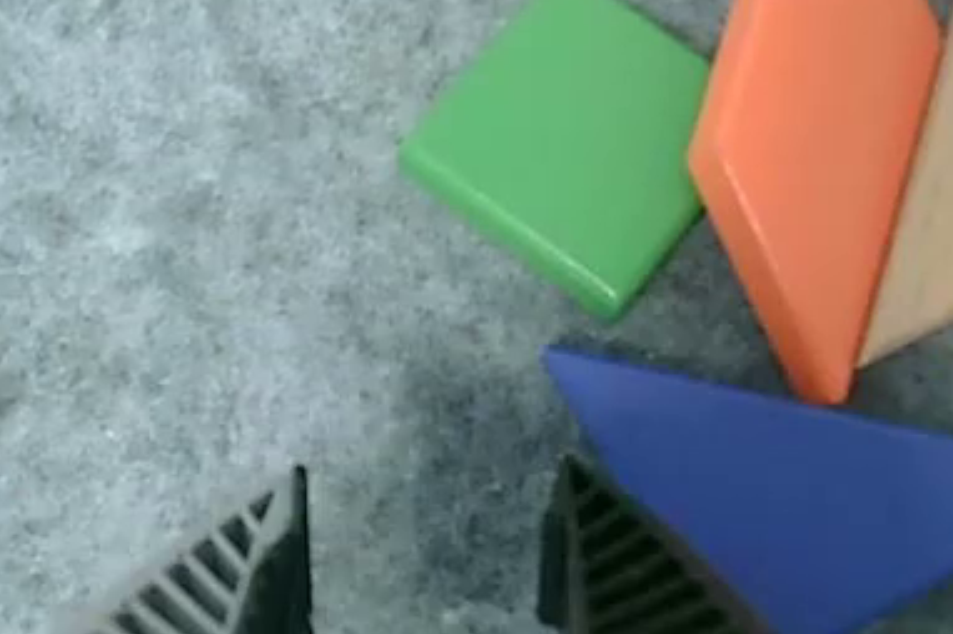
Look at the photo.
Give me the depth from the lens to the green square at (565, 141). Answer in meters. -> 0.132 meters
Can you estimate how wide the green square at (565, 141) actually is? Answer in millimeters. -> 33 millimeters
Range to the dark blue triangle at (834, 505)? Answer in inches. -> 4.8 inches
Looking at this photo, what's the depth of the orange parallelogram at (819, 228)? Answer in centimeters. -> 12.2 centimeters
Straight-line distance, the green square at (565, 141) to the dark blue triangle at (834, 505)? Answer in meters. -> 0.050 meters
